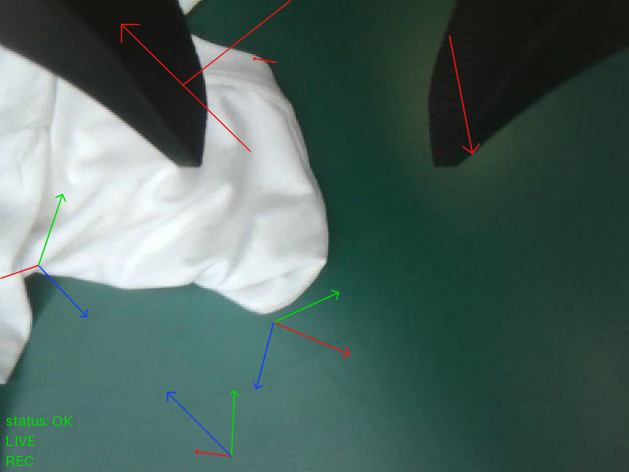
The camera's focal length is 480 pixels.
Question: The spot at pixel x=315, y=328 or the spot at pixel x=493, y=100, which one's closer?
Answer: spot at pixel x=493, y=100

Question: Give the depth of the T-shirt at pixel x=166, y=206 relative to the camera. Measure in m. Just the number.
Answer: 0.244

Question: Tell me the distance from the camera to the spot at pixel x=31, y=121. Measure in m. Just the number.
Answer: 0.243

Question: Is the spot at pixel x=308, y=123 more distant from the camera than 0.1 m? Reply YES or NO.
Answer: YES

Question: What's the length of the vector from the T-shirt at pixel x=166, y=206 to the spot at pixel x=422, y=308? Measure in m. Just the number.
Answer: 0.140

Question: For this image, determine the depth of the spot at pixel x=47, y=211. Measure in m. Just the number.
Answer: 0.242

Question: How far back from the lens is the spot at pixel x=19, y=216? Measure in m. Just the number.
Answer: 0.241

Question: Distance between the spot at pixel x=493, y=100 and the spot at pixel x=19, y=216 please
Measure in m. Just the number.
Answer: 0.236

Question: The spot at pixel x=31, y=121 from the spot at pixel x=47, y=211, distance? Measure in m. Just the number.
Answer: 0.046

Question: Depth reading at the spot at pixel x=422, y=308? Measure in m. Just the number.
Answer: 0.250

